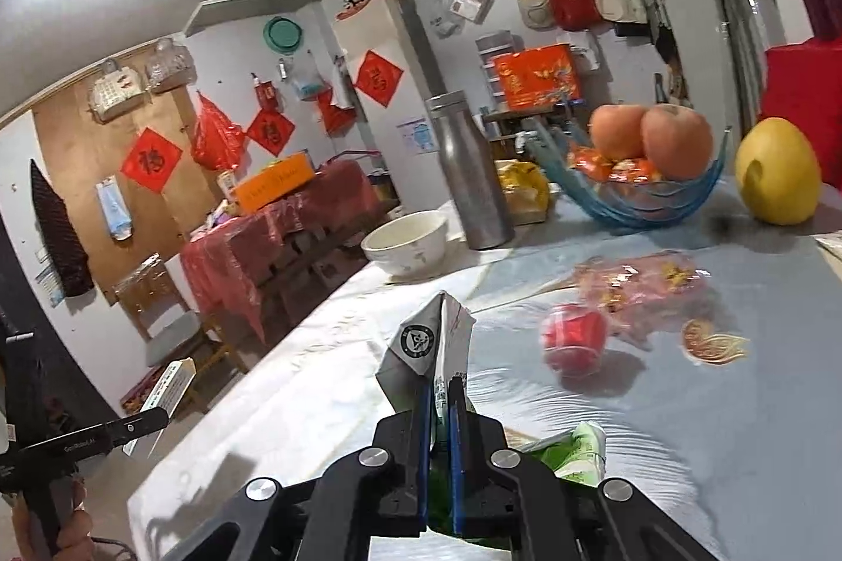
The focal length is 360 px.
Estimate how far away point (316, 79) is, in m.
2.505
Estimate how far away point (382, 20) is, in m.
1.839
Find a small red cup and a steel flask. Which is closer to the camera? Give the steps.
Small red cup: pixel (573, 339), depth ≈ 22.1 cm
Steel flask: pixel (472, 172), depth ≈ 42.4 cm
Compare the depths: 22.1 < 42.4
Closer: small red cup
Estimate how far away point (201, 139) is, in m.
1.816
